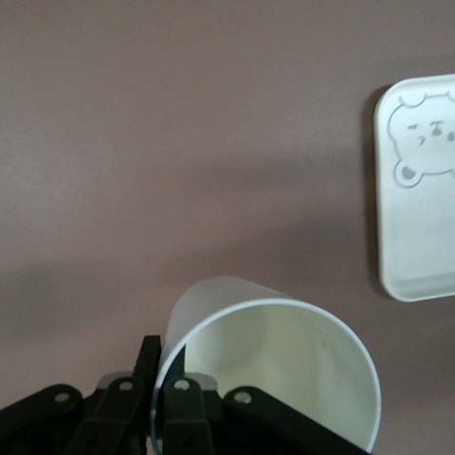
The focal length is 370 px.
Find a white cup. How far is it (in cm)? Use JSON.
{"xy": [245, 334], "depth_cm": 20.0}
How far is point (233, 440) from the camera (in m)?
0.108
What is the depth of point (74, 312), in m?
0.362
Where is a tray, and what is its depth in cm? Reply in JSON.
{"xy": [430, 141], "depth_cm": 36.5}
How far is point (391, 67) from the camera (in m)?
0.354
